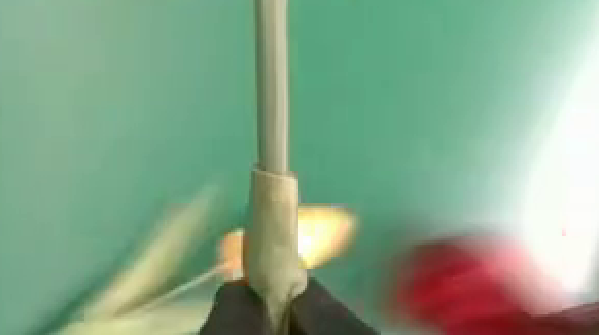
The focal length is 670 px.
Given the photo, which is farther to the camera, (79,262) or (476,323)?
(476,323)

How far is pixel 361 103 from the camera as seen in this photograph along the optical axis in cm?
36.1

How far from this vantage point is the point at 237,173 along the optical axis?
0.33 meters

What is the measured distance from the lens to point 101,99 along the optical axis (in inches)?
10.97

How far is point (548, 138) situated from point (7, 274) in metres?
0.34

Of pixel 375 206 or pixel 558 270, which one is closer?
pixel 375 206

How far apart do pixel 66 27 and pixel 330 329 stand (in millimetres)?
221

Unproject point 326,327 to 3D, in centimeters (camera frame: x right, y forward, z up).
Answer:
(0.3, 8.5, -2.1)

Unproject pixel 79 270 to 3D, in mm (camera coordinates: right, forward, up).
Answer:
(-98, 283, -46)

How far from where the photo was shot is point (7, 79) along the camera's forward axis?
254 millimetres

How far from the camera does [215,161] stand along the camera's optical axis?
316 mm

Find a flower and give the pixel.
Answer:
[264,89]

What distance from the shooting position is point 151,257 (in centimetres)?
30.3

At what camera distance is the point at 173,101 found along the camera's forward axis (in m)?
0.30

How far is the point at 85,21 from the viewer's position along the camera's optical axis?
27.0 centimetres

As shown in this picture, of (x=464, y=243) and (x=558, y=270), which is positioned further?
(x=558, y=270)

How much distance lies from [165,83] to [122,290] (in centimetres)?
9.7

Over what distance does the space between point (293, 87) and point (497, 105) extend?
149mm
